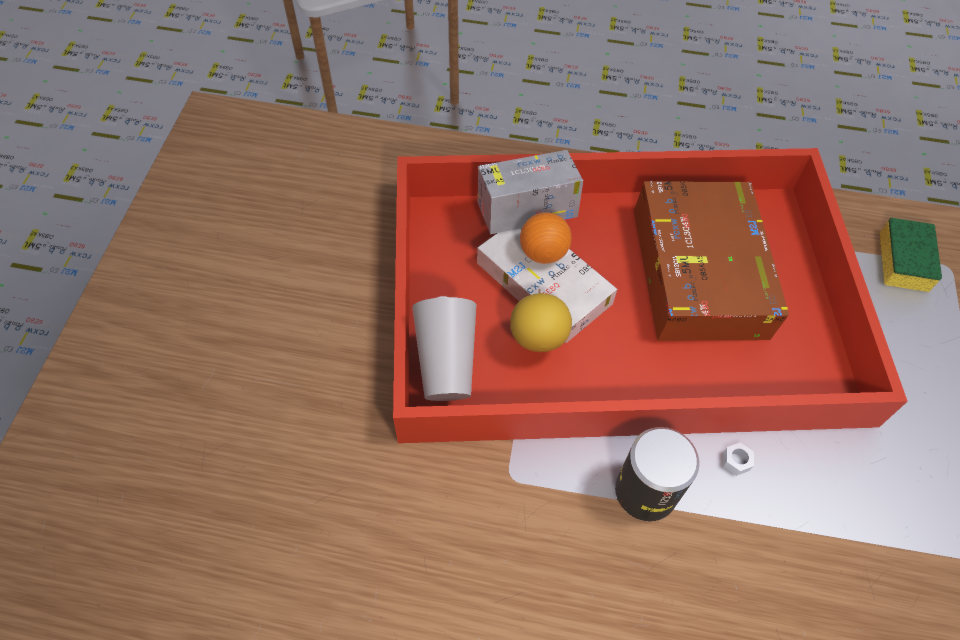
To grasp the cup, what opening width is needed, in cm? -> Probably around 6.4 cm.
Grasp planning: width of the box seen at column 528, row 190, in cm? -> Best guess: 7.7 cm.
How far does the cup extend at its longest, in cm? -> I'd say 12.0 cm.
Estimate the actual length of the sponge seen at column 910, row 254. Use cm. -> About 10.1 cm.
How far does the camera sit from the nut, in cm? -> About 96.1 cm from the camera.
